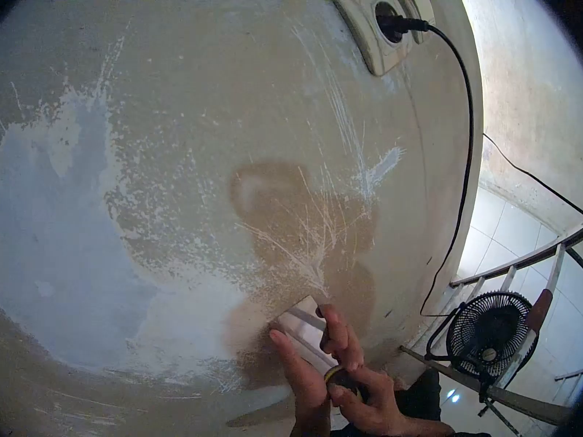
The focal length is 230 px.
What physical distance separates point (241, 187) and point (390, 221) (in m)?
0.19

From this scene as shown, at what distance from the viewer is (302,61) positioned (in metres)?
0.11

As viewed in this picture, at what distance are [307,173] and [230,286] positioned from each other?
0.10 metres

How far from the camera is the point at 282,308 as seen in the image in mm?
199

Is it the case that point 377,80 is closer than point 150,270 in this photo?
No

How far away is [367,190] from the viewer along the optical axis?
195 mm

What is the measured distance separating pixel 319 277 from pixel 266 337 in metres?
0.08

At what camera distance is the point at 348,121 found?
0.489 ft

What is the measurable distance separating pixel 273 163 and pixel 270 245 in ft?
0.19

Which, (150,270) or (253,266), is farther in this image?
(253,266)

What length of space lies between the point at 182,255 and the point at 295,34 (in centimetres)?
14.8

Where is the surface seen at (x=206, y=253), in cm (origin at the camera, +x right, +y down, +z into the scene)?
(-5.2, 2.1, 12.9)

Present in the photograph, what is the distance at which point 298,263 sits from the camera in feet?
0.60

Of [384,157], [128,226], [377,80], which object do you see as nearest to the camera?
[128,226]

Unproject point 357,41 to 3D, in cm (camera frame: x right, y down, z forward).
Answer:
(5.0, -12.9, 11.9)

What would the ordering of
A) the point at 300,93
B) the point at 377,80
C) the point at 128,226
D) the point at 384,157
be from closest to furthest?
1. the point at 128,226
2. the point at 300,93
3. the point at 377,80
4. the point at 384,157

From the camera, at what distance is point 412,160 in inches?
8.86

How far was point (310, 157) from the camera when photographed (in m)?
0.14

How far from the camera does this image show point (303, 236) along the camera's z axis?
173 millimetres

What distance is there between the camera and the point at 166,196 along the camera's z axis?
10.1 centimetres

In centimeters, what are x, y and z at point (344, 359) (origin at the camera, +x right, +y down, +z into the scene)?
(5.8, 14.7, 19.7)

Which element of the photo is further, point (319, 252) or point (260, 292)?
point (319, 252)

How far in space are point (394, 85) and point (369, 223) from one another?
0.14 meters
